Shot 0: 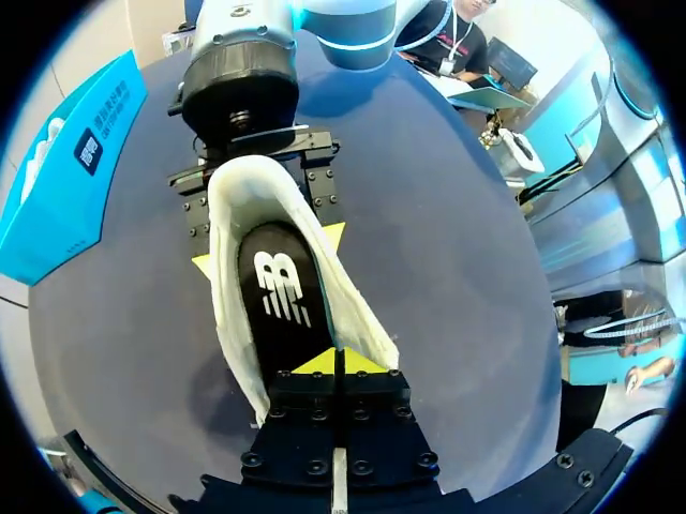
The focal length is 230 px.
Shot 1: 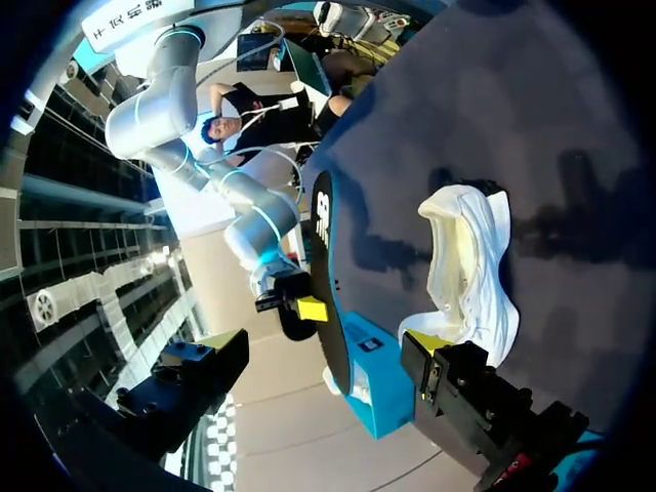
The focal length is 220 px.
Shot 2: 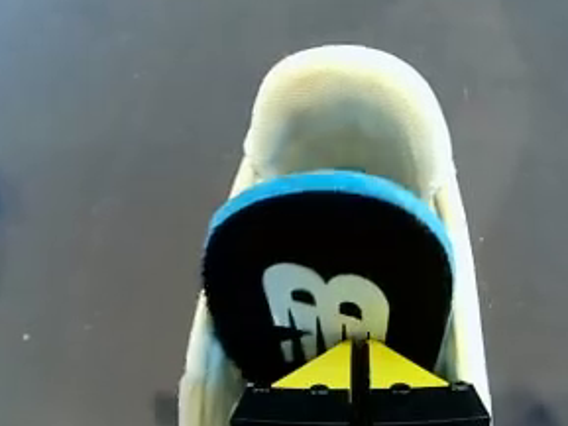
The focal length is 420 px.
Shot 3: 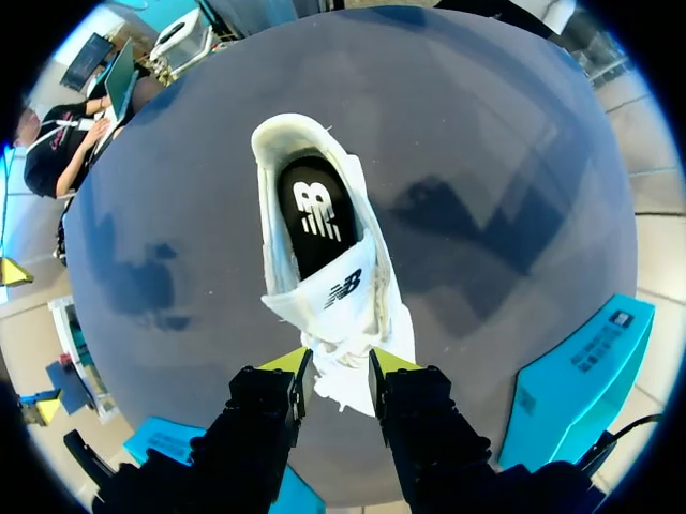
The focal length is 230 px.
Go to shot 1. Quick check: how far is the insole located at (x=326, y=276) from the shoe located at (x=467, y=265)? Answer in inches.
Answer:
Approx. 8.2 in
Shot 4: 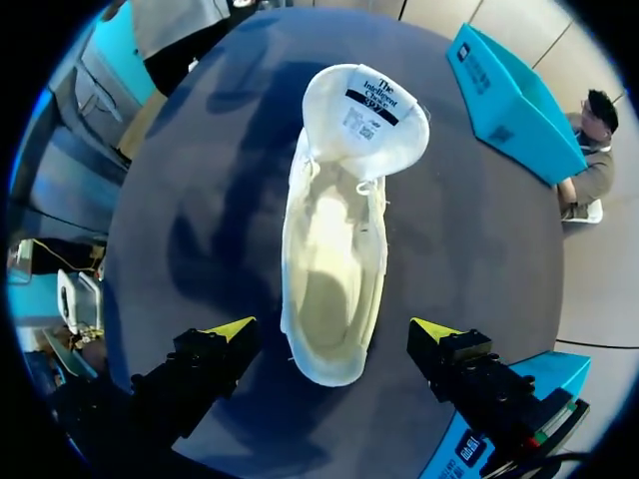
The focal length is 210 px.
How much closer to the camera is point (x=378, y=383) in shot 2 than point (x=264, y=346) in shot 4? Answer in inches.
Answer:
5.2 in
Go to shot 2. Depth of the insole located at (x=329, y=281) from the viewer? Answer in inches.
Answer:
Approx. 3.4 in
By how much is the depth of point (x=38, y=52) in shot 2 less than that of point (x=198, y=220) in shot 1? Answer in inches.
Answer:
59.6 in
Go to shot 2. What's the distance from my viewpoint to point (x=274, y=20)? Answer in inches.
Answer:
Approx. 9.4 in
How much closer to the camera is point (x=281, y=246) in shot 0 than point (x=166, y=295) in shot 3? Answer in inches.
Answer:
4.8 in
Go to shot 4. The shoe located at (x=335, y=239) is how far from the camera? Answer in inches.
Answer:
Approx. 9.0 in
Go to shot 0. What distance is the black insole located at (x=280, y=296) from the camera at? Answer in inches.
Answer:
Approx. 5.4 in
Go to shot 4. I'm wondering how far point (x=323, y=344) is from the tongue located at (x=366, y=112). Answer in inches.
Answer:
Approx. 8.7 in
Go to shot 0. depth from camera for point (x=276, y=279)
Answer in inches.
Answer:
Approx. 5.4 in
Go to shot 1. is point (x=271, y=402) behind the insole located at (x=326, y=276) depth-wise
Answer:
Yes
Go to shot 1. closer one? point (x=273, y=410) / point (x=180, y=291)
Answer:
Point (x=273, y=410)
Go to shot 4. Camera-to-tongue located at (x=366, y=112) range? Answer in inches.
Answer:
Approx. 4.3 in
